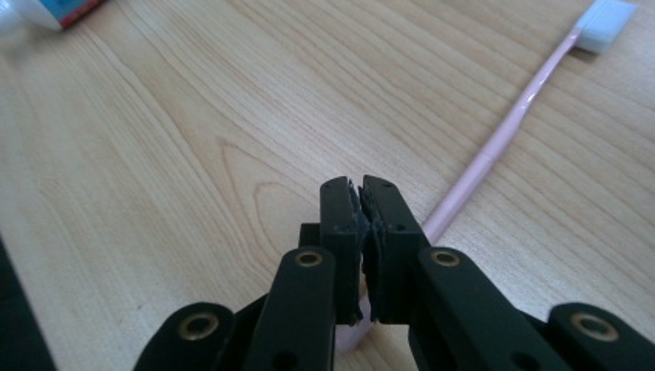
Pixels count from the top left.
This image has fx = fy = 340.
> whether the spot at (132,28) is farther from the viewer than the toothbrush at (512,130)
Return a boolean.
true
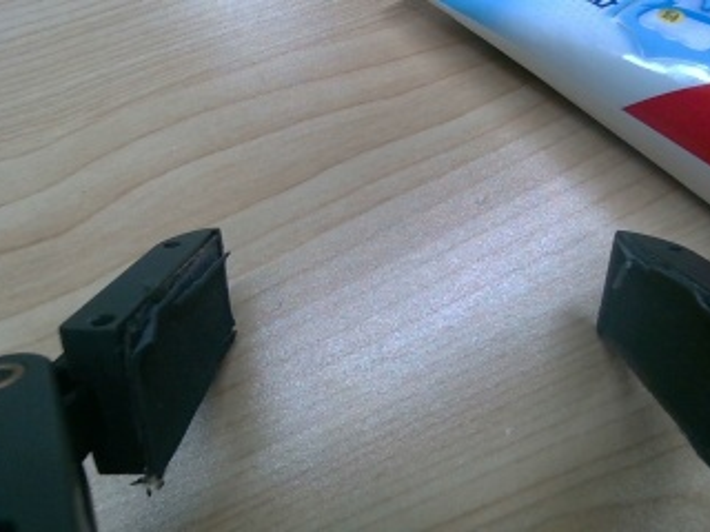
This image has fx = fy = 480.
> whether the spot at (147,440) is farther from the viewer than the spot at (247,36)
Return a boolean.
false
